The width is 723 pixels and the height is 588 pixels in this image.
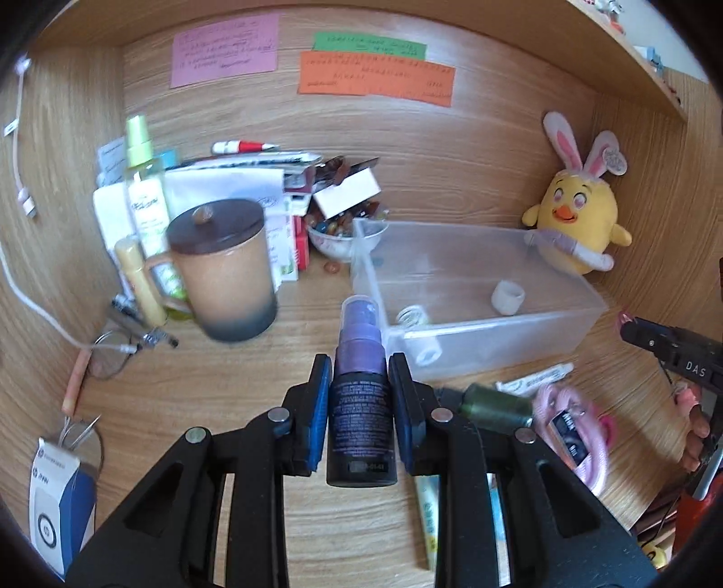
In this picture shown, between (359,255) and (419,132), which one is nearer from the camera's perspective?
(359,255)

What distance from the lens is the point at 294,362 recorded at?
0.237 meters

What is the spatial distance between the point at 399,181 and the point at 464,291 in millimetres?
183

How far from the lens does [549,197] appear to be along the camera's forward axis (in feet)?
1.204

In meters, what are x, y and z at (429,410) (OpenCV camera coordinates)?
(0.022, 0.038, 0.080)

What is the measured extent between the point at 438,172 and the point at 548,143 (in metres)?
0.229

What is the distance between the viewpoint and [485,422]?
0.166m

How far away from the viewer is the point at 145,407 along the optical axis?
6.88 inches

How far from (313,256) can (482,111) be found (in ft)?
1.093

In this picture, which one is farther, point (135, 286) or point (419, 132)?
point (419, 132)

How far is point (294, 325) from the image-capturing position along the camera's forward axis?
0.889 ft

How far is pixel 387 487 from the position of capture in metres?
0.156

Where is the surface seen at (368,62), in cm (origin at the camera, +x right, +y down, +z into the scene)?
(1.0, -29.0, 26.2)

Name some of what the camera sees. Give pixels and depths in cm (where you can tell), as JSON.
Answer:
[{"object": "clear plastic bin", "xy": [556, 312]}, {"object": "dark purple spray bottle", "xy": [360, 407], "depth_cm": 9.2}, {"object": "lidded brown mug", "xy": [226, 276], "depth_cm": 19.7}]

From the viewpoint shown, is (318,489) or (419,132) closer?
(318,489)

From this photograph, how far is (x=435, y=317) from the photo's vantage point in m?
0.290

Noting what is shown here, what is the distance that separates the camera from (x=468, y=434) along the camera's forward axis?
6.5cm

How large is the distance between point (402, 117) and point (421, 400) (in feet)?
1.182
